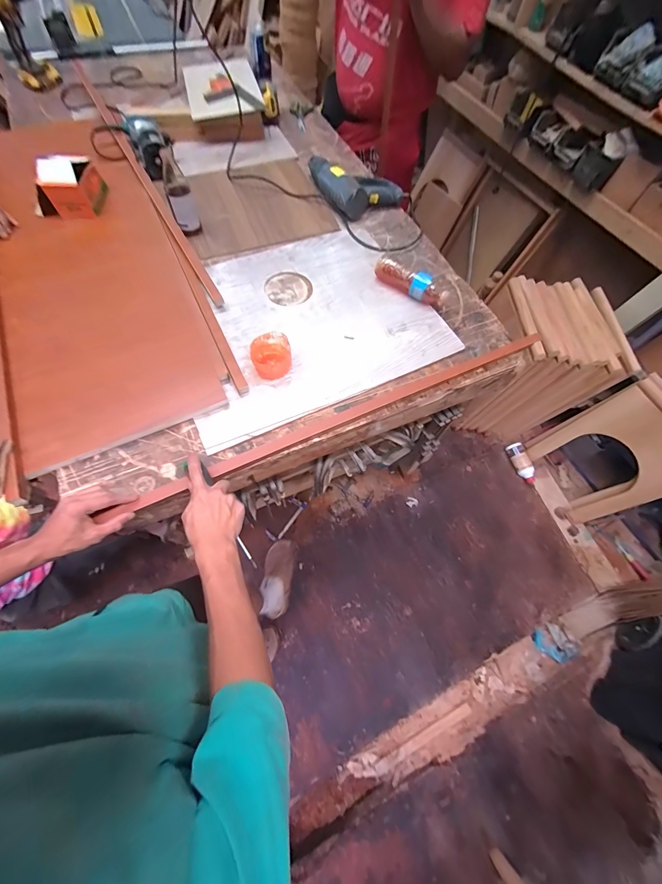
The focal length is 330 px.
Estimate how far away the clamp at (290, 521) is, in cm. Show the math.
Edges: (305, 501), (271, 541)
True size ≈ 21.8 cm
Apparent size = √((305 - 271)² + (541 - 501)²) = 52 px
Distance = focal length × true size / apparent size = 330 × 21.8 / 52 = 138.3 cm
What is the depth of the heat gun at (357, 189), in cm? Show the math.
Edges: (308, 165), (407, 199)
True size ≈ 30.5 cm
Apparent size = √((407 - 308)² + (199 - 165)²) = 105 px
Distance = focal length × true size / apparent size = 330 × 30.5 / 105 = 95.9 cm
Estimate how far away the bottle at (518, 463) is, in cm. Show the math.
Edges: (511, 444), (532, 483)
True size ≈ 20.8 cm
Apparent size = √((532 - 511)² + (483 - 444)²) = 44 px
Distance = focal length × true size / apparent size = 330 × 20.8 / 44 = 156.0 cm
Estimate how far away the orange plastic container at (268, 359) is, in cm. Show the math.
Edges: (270, 332), (270, 381)
True size ≈ 10.1 cm
Apparent size = 381 - 332 = 49 px
Distance = focal length × true size / apparent size = 330 × 10.1 / 49 = 68.0 cm
